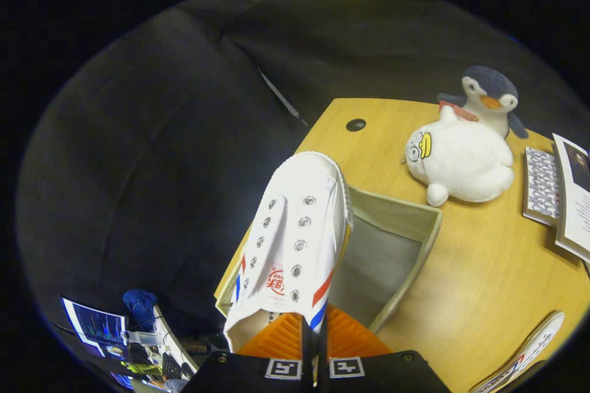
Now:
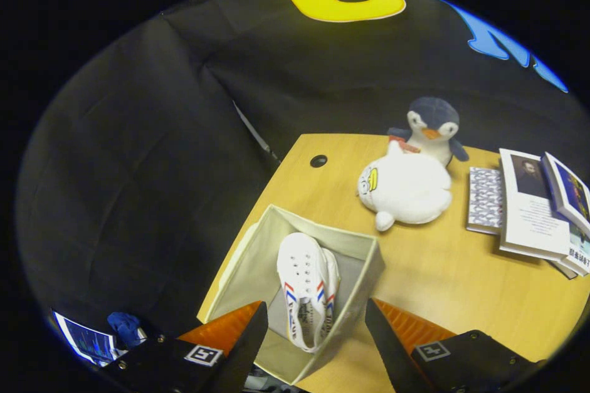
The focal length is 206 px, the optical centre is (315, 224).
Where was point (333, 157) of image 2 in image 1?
[372, 121]
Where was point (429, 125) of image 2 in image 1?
[489, 93]
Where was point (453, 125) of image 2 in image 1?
[513, 98]
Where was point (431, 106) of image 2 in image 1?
[489, 74]
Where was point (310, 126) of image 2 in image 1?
[344, 91]
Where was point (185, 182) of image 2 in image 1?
[207, 151]
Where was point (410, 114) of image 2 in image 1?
[466, 80]
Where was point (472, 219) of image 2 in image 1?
[531, 205]
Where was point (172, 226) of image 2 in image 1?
[193, 197]
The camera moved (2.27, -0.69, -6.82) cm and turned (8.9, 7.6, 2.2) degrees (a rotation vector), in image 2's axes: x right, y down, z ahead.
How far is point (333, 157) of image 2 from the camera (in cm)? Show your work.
Same point in image 1: (372, 121)
Lens distortion: too large to triangulate
Depth by eye ≈ 60.3 cm
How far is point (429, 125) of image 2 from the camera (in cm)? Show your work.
Same point in image 1: (489, 93)
Lens distortion: too large to triangulate
Depth by eye ≈ 28.9 cm
